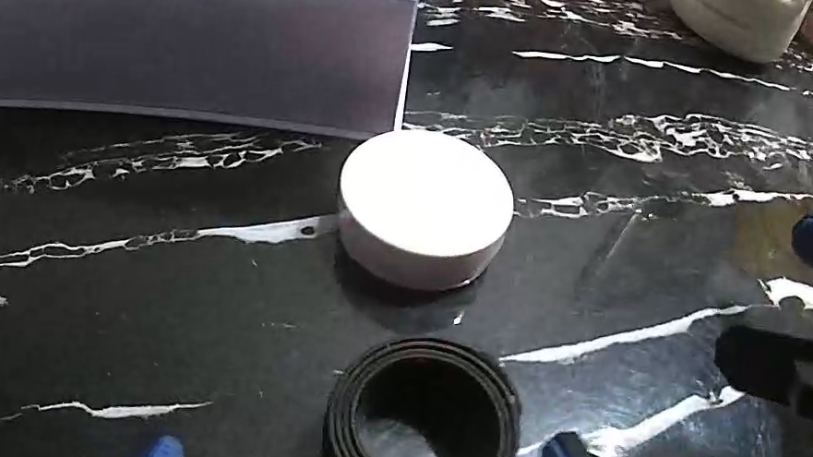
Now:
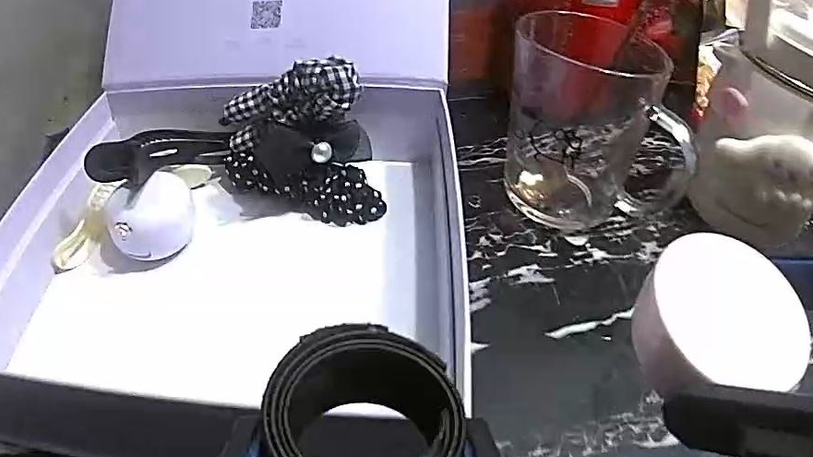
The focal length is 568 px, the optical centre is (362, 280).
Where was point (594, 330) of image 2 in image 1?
[562, 59]
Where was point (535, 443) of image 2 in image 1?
[493, 124]
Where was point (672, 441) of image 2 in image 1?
[643, 159]
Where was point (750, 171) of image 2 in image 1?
out of view
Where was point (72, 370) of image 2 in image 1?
hidden
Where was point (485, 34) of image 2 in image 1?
out of view
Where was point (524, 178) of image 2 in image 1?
out of view
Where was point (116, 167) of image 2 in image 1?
out of view
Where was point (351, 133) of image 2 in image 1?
out of view
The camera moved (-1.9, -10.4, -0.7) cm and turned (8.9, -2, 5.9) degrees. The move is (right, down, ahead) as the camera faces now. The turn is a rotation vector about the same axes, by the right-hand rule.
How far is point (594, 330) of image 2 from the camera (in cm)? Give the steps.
In image 1: (562, 59)
Lens distortion: too large to triangulate
Depth ≈ 27.4 cm
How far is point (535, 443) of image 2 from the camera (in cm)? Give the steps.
In image 1: (493, 124)
Lens distortion: too large to triangulate
Depth ≈ 23.0 cm
